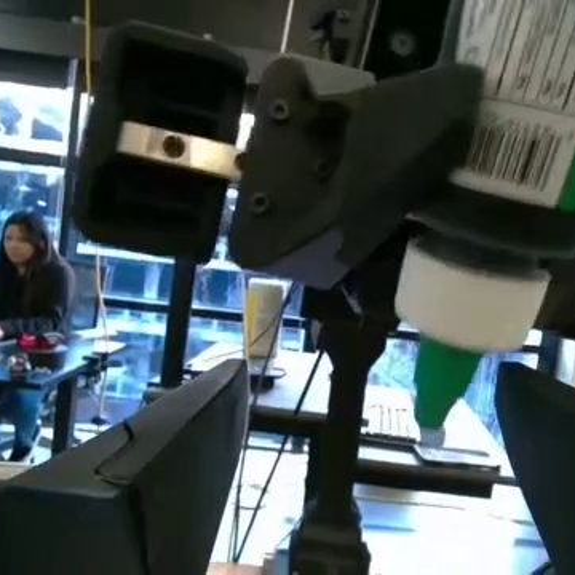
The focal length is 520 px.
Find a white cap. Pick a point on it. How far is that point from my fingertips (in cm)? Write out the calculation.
Where the fingertips would meet: at (370, 383), depth ≈ 11.0 cm
White cap: at (471, 309), depth ≈ 10.1 cm
Forward = object depth − fingertip depth = 10.1 − 11.0 = -0.9 cm
Right of the fingertips ≈ 1.9 cm
Down from the fingertips ≈ -1.6 cm
Distance = √(forward² + right² + down²) = √((-0.9)² + 1.9² + (-1.6)²) = 2.6 cm
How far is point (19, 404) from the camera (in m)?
2.326
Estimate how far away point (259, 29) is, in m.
2.666
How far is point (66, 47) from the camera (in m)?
3.035
